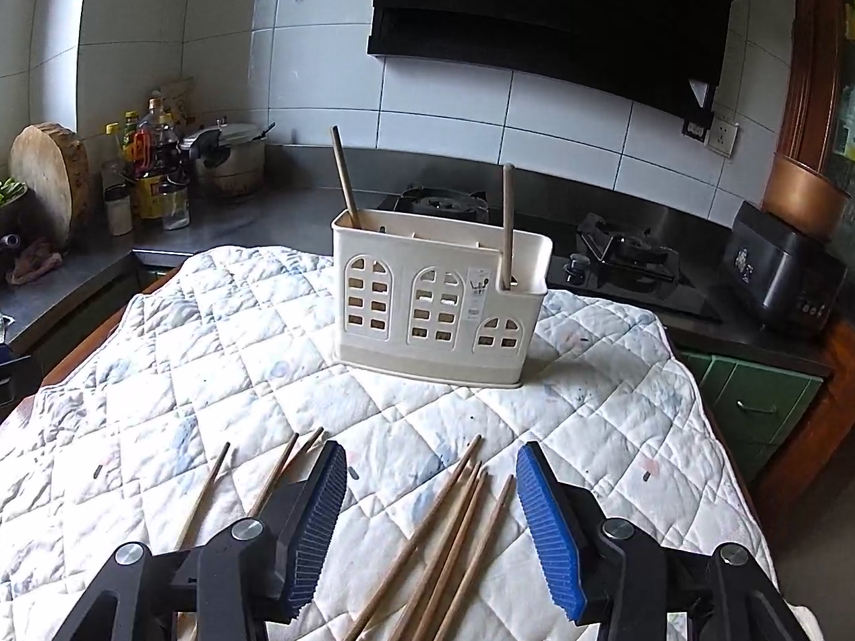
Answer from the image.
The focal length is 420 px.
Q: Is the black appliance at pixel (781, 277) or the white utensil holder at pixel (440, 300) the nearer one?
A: The white utensil holder
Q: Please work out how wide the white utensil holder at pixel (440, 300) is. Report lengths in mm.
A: 189mm
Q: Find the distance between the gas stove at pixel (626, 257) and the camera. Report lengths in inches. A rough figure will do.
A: 32in
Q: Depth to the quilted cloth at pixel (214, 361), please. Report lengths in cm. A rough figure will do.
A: 39cm
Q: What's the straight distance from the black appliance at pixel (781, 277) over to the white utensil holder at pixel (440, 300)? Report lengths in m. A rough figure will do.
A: 0.79m
